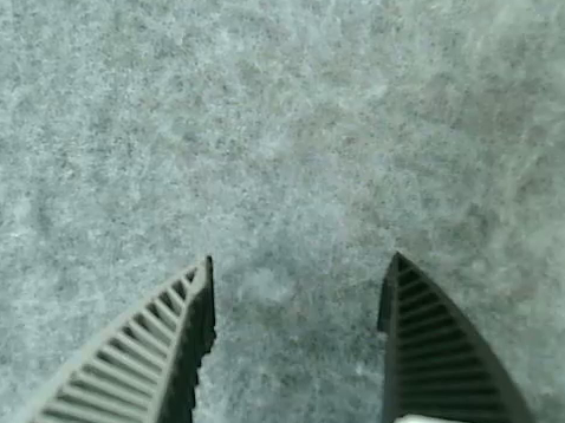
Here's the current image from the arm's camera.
Tell me the distance from the viewpoint to the grey tabletop at (247, 71). Use millimetres. Reply in plain English.

Looks like 117 millimeters.

What's the depth of the surface at (166, 4) in this frame in millimetres? Reply in plain English.

Roughly 117 millimeters.

Please tell me the depth of the surface at (57, 248) as seen from the camera. Use millimetres. Reply in plain English.

Around 111 millimeters.

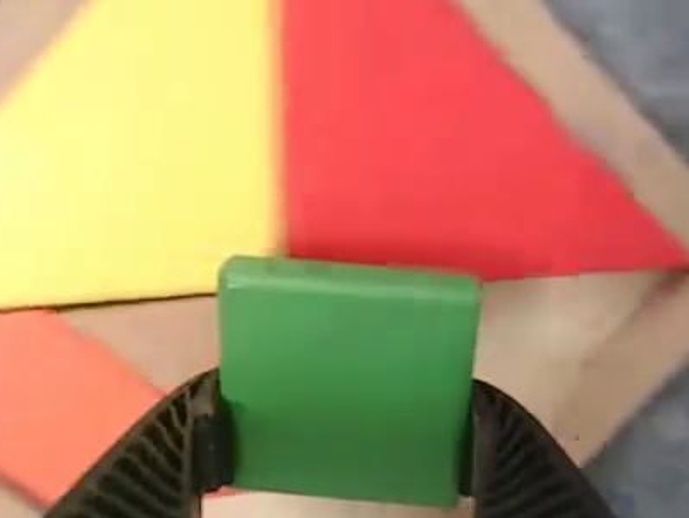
Tell me the distance from the viewpoint to the red triangle at (411, 121). Use millimetres. Reply in plain English.

Looks like 121 millimeters.

What's the depth of the green square at (347, 370) in this frame in millimetres? Reply in plain English.

Roughly 108 millimeters.

Please tell me the depth of the wooden tray at (566, 324) as seen from the camera. Use millimetres. Reply in plain English.

Around 140 millimeters.

